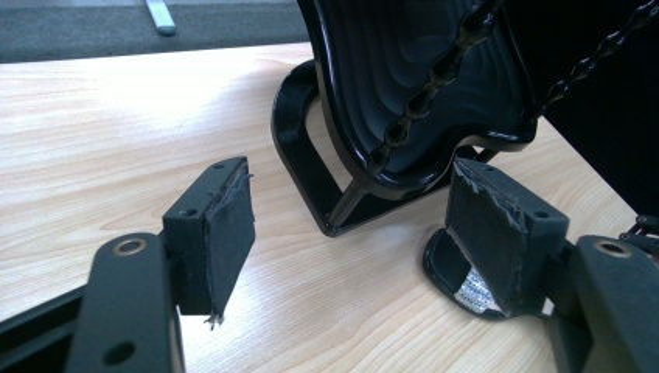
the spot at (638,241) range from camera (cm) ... 31.2
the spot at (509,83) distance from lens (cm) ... 38.8
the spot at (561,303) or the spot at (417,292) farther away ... spot at (417,292)
